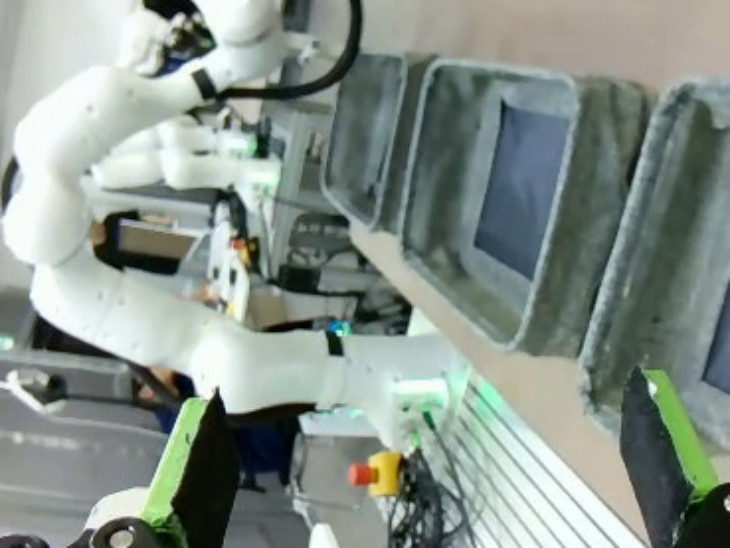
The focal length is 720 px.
From the viewpoint of this photo, the surface at column 600, row 448 is 0.5 metres away.
Along the camera's viewing axis, the surface at column 620, row 495 is 0.5 metres out.
Looking at the surface at column 295, row 254 and the surface at column 643, row 46, what sits nearer the lens is the surface at column 643, row 46.
From the lens, the surface at column 254, row 228 is about 2.6 metres away.
Measured from the camera, the surface at column 254, row 123 is 2.7 metres away.
The image puts the surface at column 240, row 279 at a depth of 2.6 metres.
